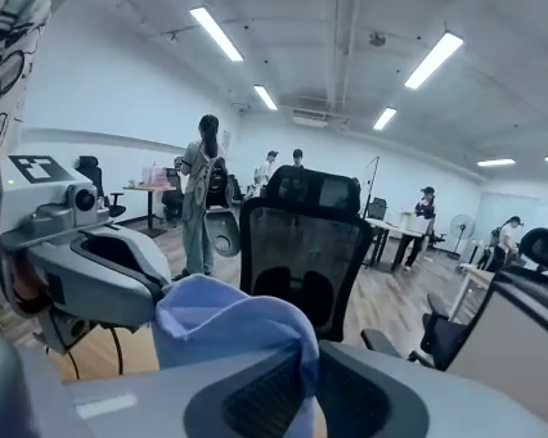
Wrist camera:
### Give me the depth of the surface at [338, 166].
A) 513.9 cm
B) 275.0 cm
A

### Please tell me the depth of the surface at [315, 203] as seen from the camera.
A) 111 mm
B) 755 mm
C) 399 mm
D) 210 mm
B

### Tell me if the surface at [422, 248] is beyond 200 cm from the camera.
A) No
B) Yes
B

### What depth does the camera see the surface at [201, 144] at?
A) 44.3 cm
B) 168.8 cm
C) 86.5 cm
B

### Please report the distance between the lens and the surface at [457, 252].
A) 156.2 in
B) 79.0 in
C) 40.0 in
A

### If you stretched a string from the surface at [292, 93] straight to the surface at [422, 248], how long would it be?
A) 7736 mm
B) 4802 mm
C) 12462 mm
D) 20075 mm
B

